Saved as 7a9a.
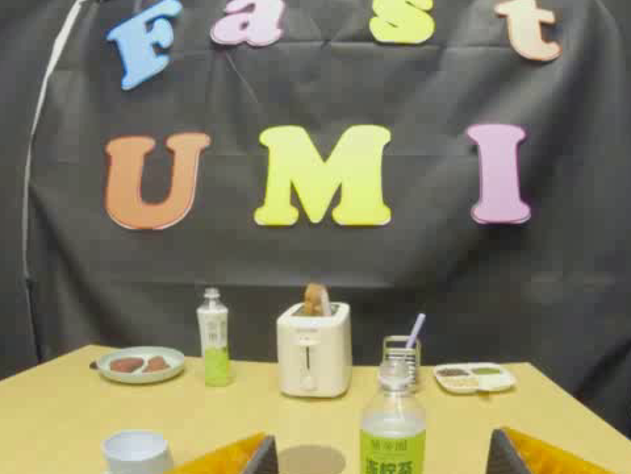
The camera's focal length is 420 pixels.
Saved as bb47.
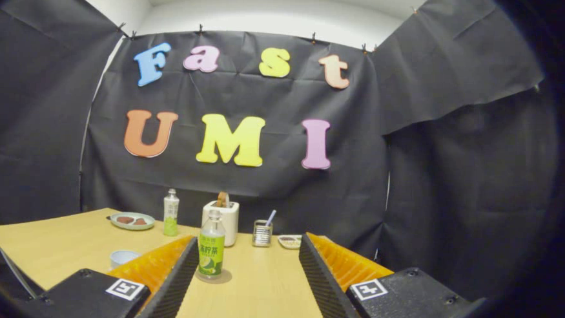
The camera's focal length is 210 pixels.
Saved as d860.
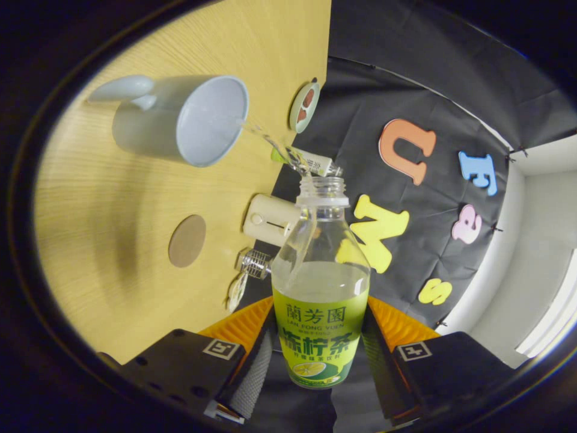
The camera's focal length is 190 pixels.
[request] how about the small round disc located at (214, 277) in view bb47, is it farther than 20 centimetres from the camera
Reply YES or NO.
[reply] YES
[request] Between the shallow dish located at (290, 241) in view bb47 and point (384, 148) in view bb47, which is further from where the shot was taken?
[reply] Point (384, 148) in view bb47
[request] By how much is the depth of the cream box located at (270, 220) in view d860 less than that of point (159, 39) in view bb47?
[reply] 52.9 centimetres
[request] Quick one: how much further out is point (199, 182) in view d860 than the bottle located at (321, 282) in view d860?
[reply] About 24.4 centimetres
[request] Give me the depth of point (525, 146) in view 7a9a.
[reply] About 99.6 centimetres
